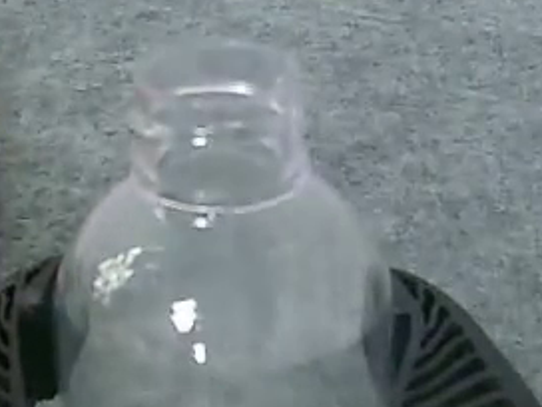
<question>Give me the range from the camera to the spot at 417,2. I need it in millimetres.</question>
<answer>463 mm.</answer>
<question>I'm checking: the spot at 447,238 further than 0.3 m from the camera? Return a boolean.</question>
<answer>True</answer>
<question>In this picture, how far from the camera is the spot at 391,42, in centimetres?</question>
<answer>44.0 cm.</answer>
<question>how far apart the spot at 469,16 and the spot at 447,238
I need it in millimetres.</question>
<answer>147 mm.</answer>
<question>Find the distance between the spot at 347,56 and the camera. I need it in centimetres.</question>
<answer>43.3 cm.</answer>
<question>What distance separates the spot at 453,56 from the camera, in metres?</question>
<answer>0.434 m.</answer>
